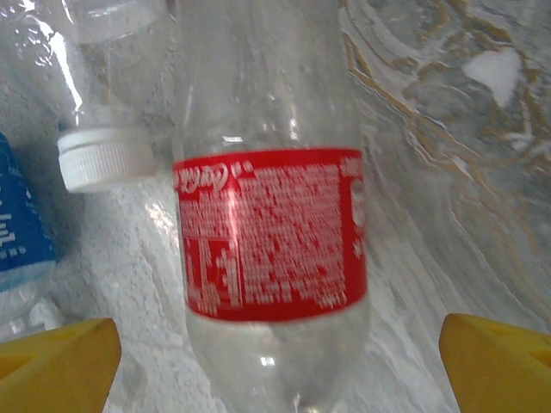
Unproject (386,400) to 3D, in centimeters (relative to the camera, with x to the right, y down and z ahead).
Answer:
(4.7, 8.4, 14.4)

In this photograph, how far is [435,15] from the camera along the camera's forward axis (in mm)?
130

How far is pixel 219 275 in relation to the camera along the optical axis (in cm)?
9.0

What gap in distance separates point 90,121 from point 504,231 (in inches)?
6.27

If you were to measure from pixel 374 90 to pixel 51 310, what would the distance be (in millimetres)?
191

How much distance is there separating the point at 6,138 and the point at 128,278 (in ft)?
0.282

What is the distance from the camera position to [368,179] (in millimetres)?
139

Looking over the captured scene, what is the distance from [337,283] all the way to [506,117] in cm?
9.8

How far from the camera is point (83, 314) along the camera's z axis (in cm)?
17.0

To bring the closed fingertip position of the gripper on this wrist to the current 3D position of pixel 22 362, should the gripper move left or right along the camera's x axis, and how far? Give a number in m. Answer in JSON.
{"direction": "left", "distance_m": 0.055}

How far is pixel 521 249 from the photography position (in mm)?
130

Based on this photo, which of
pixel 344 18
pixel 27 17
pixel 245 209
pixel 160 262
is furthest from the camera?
pixel 160 262

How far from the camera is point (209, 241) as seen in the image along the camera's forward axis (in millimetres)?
90

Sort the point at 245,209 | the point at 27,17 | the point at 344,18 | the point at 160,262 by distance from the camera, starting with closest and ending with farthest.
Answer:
1. the point at 245,209
2. the point at 27,17
3. the point at 344,18
4. the point at 160,262

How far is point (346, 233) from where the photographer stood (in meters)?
0.092

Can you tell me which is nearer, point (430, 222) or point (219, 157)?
point (219, 157)

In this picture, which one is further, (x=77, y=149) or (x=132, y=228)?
(x=132, y=228)

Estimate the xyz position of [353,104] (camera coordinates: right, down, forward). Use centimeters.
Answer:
(3.2, -4.2, 13.8)

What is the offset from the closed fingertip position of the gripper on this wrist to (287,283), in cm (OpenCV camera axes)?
(0.2, -1.6, -0.7)

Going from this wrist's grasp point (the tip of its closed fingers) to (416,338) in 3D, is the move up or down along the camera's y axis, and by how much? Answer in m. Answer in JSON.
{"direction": "down", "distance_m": 0.020}

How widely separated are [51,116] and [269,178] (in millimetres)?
142

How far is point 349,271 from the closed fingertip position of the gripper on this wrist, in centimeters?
2.6

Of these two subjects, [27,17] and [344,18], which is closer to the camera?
[27,17]

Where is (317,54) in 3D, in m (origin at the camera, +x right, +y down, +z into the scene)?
(0.017, -0.064, 0.140)

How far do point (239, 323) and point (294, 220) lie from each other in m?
0.032

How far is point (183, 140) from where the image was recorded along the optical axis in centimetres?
15.3

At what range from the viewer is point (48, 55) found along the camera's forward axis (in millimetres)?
116
